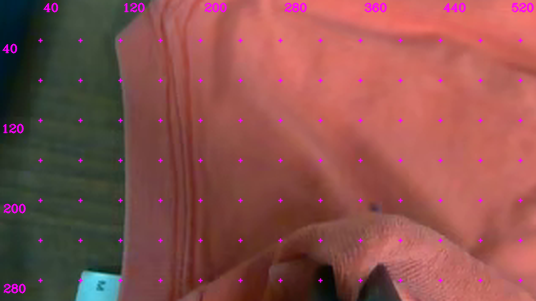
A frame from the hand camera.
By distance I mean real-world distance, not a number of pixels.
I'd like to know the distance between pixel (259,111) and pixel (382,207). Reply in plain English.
roughly 57 millimetres
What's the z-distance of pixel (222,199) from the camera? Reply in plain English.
Its depth is about 197 millimetres.
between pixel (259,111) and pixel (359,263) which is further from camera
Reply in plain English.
Pixel (259,111) lies farther out.
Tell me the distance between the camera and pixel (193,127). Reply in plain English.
It's 201 millimetres away.
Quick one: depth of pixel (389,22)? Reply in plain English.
Around 218 millimetres.
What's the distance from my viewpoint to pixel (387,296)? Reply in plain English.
Its depth is about 79 millimetres.
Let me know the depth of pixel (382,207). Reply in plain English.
Around 201 millimetres.
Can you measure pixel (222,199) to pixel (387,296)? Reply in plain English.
Around 122 millimetres.
